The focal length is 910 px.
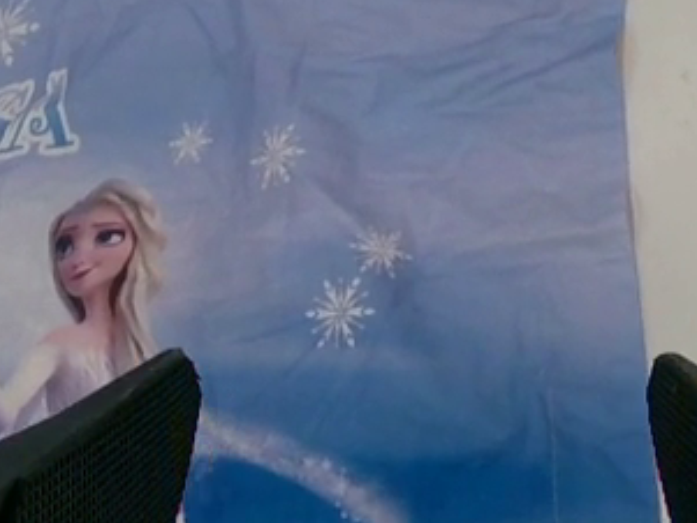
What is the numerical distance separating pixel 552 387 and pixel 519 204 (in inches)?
4.13

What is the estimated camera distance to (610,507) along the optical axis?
424mm

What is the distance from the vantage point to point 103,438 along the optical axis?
111mm

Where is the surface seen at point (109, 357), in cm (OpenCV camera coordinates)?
(-15.1, 6.1, 59.5)

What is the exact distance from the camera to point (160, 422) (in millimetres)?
134

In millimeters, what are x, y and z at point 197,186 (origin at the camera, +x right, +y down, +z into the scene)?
(-97, -49, 607)

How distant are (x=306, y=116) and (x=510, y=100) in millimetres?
133

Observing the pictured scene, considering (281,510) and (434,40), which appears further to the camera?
(434,40)

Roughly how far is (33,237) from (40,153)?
6.9cm

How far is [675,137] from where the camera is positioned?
47.2 centimetres

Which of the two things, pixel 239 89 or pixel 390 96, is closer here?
pixel 390 96

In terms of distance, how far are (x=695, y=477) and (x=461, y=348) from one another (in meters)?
0.361

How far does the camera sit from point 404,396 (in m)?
0.485

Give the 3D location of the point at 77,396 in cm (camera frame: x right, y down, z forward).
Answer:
(-17.2, 8.6, 59.6)

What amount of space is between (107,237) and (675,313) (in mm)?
375

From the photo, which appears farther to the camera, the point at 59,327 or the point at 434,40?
the point at 59,327

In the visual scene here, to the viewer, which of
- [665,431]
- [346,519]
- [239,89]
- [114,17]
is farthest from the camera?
[114,17]

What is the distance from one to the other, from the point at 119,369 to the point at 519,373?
26.5 centimetres

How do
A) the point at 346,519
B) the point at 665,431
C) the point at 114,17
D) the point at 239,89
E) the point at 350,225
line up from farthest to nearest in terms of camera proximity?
the point at 114,17 > the point at 239,89 > the point at 350,225 > the point at 346,519 > the point at 665,431

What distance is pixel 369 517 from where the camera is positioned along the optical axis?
474 mm

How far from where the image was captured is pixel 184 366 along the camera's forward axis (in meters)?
0.147

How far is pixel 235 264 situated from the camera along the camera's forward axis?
56.4 centimetres

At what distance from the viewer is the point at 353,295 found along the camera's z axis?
20.37 inches
